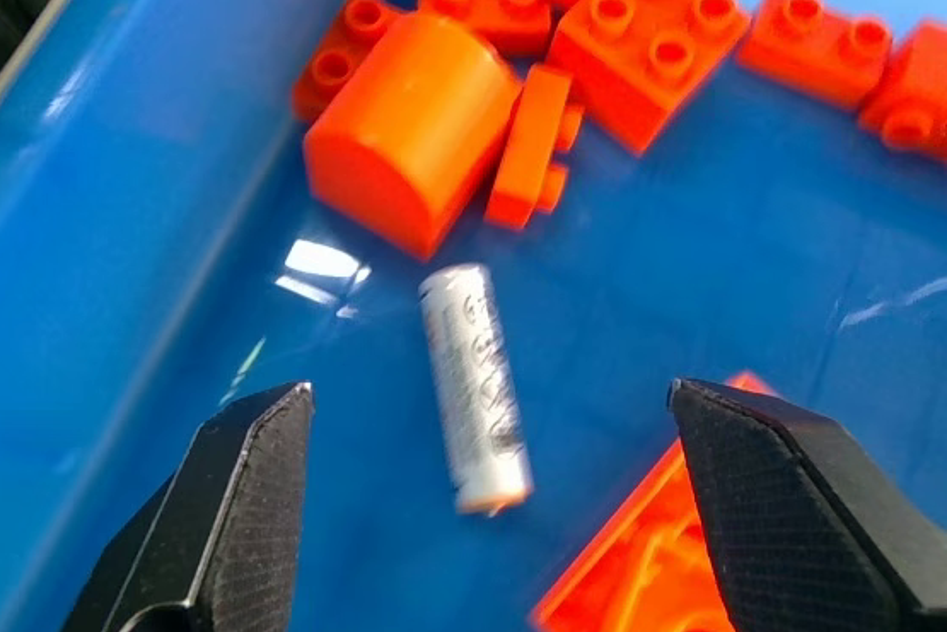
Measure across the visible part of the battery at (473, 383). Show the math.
True span ~ 4.9 cm
Edges: (451, 266), (498, 511)
Span in pixels = sqrt((498 - 451)**2 + (511 - 266)**2) = 249 px
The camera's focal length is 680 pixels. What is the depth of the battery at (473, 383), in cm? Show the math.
Distance = focal length * true span / span in pixels = 680 * 4.9 / 249 = 13.4 cm
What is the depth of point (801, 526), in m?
0.070
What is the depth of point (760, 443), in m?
0.078
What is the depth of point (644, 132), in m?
0.152
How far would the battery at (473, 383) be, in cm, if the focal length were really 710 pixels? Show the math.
Distance = focal length * true span / span in pixels = 710 * 4.9 / 249 = 14.0 cm
